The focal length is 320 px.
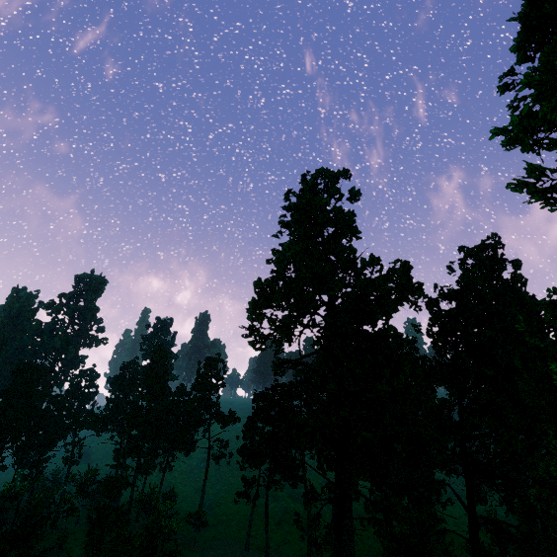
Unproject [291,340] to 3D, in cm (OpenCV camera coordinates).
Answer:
(171, 810, 4213)

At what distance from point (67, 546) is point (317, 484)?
50.0 m

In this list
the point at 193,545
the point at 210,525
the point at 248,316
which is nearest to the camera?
the point at 248,316

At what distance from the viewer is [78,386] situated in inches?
2698

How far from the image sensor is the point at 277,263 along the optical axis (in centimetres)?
3000

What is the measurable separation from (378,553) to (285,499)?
20630mm

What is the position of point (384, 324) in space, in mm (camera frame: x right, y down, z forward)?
(9311, 3974, 28327)

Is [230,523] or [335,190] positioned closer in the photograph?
[335,190]

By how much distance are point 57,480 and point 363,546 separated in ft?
210

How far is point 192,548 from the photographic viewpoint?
48.0 meters

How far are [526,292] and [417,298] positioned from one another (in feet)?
43.7

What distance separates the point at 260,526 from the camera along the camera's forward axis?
57.8 m

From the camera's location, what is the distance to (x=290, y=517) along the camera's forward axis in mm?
61050

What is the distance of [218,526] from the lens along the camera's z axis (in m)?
57.0

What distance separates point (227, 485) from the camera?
73.0 metres

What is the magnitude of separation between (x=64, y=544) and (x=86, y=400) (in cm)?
2940

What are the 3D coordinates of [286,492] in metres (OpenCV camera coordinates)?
(1.75, 46.75, 69.37)

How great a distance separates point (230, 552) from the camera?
48051 mm

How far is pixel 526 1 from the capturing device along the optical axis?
1634 cm

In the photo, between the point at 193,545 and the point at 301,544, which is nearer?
the point at 193,545

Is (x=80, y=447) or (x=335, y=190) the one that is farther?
(x=80, y=447)

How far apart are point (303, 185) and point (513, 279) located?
29.6 m

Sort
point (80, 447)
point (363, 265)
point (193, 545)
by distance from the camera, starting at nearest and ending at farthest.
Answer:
1. point (363, 265)
2. point (193, 545)
3. point (80, 447)
